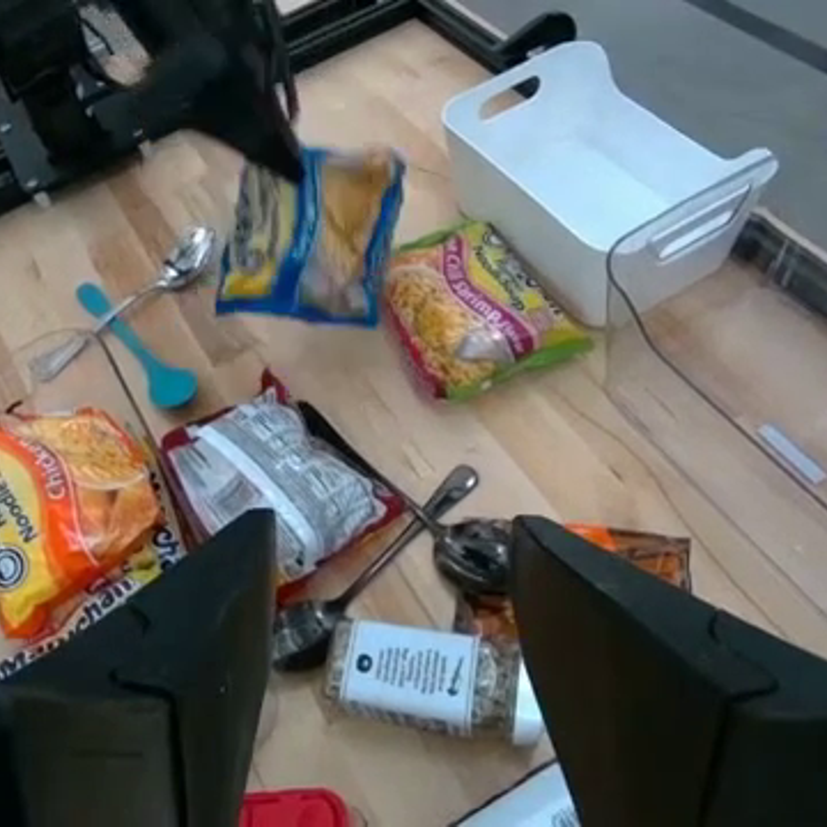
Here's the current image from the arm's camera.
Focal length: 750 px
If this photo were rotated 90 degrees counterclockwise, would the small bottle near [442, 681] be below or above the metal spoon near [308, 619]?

above

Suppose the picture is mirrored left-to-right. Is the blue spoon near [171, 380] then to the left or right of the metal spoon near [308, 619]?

right

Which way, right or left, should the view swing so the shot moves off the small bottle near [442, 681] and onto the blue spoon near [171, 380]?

left

